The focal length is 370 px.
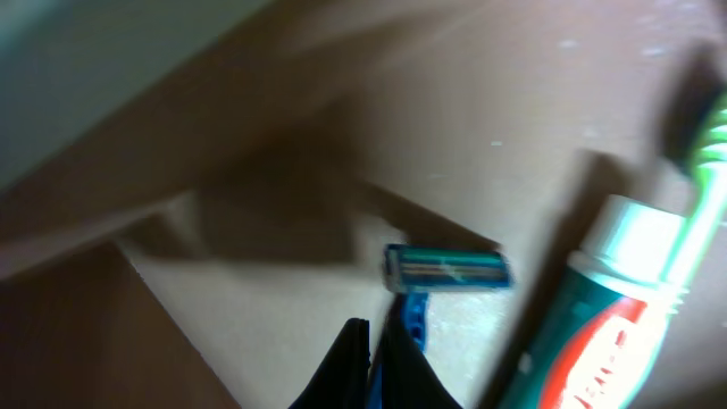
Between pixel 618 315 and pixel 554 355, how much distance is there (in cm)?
2.1

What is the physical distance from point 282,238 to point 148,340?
5.7 cm

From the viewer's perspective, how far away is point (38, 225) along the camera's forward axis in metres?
0.12

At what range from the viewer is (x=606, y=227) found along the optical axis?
10.2cm

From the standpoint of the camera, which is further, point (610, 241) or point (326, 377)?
point (610, 241)

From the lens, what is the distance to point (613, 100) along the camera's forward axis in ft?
0.34

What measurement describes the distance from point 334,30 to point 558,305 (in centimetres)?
10.3

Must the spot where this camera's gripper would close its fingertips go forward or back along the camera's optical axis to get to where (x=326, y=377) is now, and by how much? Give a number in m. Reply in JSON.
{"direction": "back", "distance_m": 0.032}

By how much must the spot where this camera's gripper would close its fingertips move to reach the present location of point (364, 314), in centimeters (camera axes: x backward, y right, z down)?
(-2.5, 0.0, 0.2)

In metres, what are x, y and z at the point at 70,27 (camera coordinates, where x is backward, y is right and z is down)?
(-0.106, -0.086, -0.052)

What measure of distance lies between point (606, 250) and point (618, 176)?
0.03 m

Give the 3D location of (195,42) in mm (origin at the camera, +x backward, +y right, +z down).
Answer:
(-106, -49, -47)

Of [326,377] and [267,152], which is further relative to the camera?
[267,152]

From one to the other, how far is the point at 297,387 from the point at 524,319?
0.263 ft

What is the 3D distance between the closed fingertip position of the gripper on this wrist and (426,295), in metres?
0.03

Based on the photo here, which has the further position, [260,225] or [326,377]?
[260,225]

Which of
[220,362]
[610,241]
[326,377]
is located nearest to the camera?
[326,377]

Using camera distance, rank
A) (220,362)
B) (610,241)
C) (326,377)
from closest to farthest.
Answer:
(326,377)
(610,241)
(220,362)

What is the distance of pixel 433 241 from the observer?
115 mm

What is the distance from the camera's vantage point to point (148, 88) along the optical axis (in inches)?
4.29

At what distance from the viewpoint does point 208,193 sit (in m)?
0.11

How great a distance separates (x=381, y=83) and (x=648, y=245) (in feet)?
0.27

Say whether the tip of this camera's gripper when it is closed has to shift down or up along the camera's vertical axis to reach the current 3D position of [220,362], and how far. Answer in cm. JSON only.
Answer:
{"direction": "down", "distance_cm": 2.1}

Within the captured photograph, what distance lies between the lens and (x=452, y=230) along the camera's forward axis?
114 millimetres

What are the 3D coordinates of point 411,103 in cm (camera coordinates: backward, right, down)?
(-10.6, 1.3, -2.9)

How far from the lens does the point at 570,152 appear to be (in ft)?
0.35

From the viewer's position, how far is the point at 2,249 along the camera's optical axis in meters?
0.12
